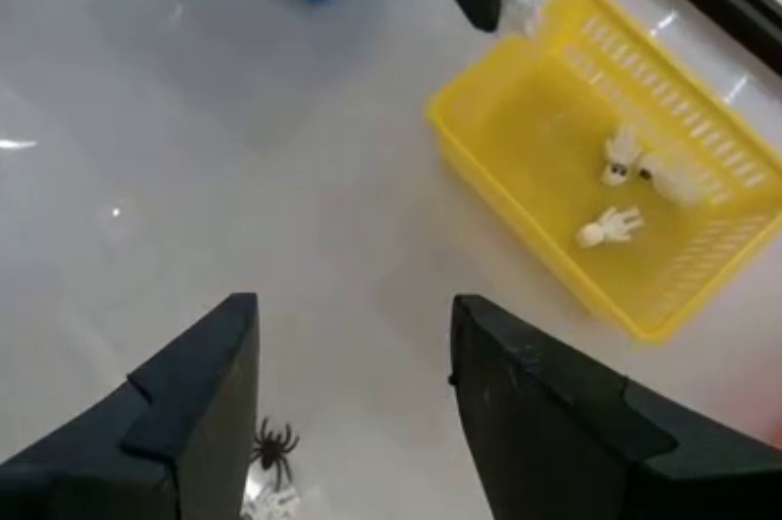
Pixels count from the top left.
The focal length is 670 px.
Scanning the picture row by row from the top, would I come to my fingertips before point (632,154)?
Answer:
no
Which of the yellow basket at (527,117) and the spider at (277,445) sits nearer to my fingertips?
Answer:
spider
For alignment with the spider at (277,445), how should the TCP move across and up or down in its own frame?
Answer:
2.6 cm to the left; 17.2 cm down
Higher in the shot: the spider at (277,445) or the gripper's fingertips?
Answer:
the gripper's fingertips
